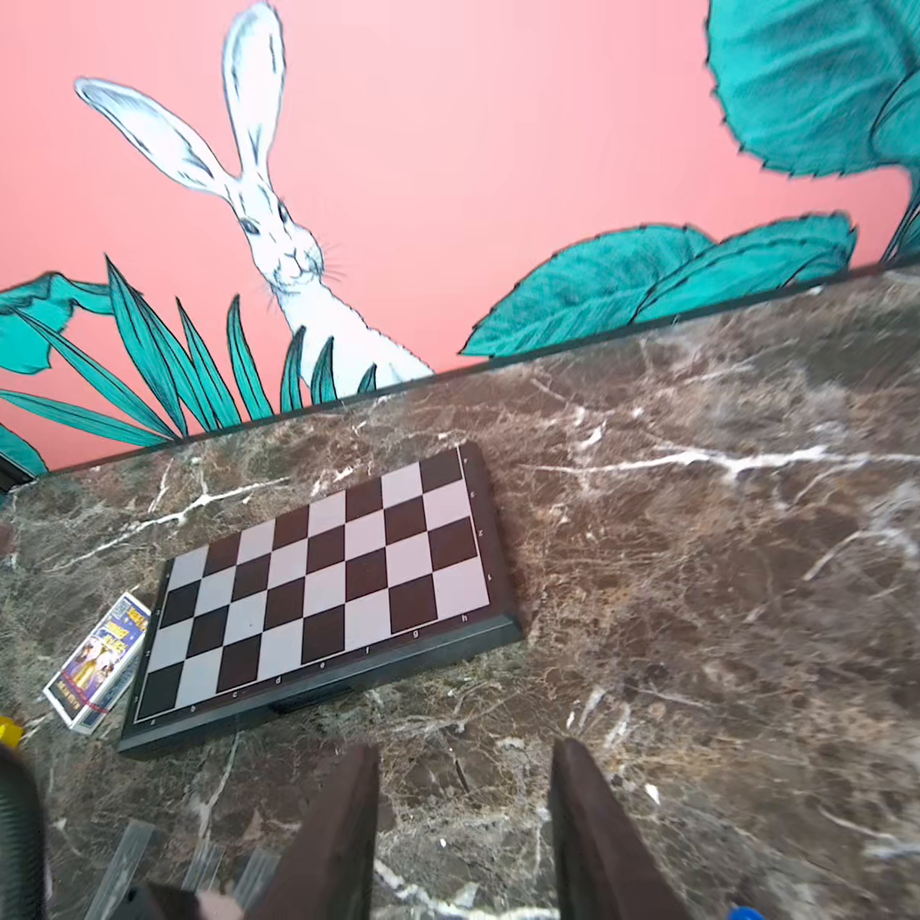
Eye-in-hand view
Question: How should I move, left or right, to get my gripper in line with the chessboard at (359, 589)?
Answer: left

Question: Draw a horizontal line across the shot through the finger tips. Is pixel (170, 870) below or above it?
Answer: below

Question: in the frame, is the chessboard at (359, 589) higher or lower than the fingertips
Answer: higher

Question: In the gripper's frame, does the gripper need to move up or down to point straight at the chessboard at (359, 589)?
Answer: down

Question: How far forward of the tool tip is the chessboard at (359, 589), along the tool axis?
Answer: 21.6 cm

